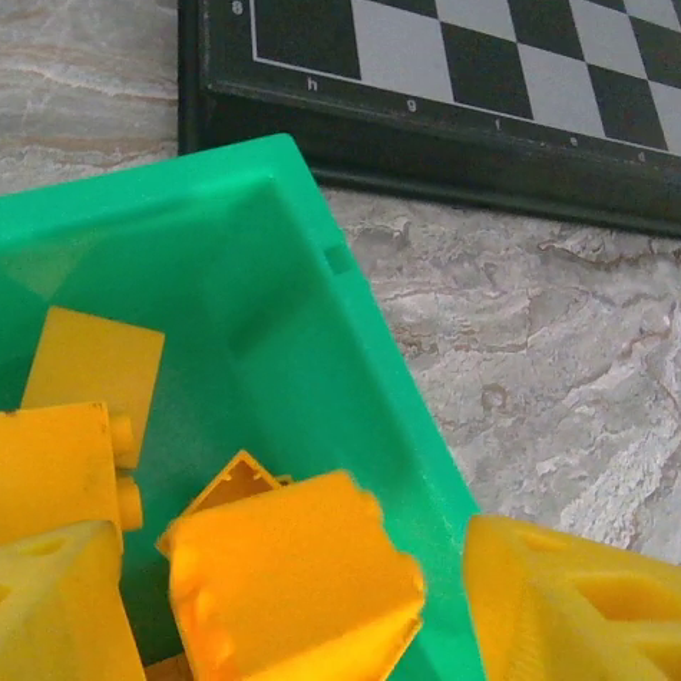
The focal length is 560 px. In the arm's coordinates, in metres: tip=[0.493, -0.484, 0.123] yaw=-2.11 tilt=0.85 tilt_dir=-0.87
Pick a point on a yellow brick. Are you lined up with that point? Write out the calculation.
Yellow brick: pixel (296, 574)
Going straight down, the gripper lands at: (271, 548)
Error right in the picture ≈ 0.004 m
Error up in the picture ≈ -0.005 m
Picture right, in the arm's axes = (cos(yaw), sin(yaw)) = (cos(-2.11), sin(-2.11)) = (-0.513, -0.858)
Picture up, in the arm's axes = (-sin(yaw), cos(yaw)) = (0.858, -0.513)
Move = error right × picture right + error up × picture up = 0.004 × (-0.513, -0.858) + (-0.005) × (0.858, -0.513) = (-0.006, -0.001) m
Goal = tip + move = (0.493, -0.484) + (-0.006, -0.001) = (0.487, -0.485) m
Distance to move = √((-0.006)² + (-0.001)²) = 0.006 m
Lined up (within 0.02 m)? 0.006 < 0.02, so yes
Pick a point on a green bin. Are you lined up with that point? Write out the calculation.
Green bin: pixel (247, 224)
Going straight down, the gripper lands at: (271, 548)
Error right in the picture ≈ 0.000 m
Error up in the picture ≈ 0.078 m
Picture right, in the arm's axes = (cos(yaw), sin(yaw)) = (cos(-2.11), sin(-2.11)) = (-0.513, -0.858)
Picture up, in the arm's axes = (-sin(yaw), cos(yaw)) = (0.858, -0.513)
Move = error right × picture right + error up × picture up = 0.000 × (-0.513, -0.858) + 0.078 × (0.858, -0.513) = (0.067, -0.040) m
Goal = tip + move = (0.493, -0.484) + (0.067, -0.040) = (0.560, -0.524) m
Distance to move = √(0.067² + (-0.040)²) = 0.078 m
Lined up (within 0.02 m)? 0.078 ≥ 0.02, so no
